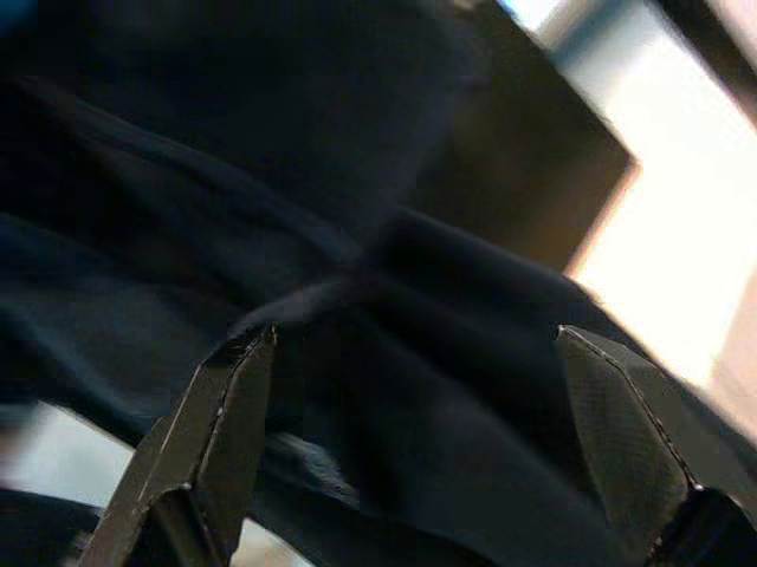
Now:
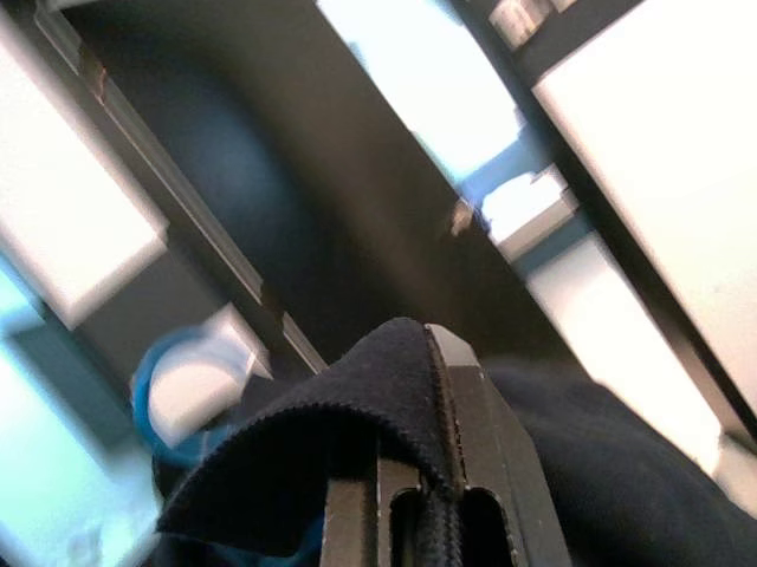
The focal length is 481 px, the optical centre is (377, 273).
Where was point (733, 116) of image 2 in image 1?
out of view
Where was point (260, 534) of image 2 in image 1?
on the gripper
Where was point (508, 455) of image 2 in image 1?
on the gripper
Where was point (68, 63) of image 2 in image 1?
out of view
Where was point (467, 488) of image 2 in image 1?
on the gripper
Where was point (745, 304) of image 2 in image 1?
out of view
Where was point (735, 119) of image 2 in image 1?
out of view
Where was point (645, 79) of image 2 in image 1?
out of view
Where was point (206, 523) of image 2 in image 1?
on the gripper
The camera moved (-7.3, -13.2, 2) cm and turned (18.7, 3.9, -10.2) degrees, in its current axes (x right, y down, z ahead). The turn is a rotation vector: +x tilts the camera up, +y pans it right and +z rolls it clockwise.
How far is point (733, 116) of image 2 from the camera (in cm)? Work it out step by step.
Same point in image 1: out of view, so can't triangulate
Estimated depth ≈ 85.9 cm
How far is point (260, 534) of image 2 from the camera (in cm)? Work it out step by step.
Same point in image 1: it moves with the camera, so can't triangulate
Estimated depth ≈ 9.2 cm
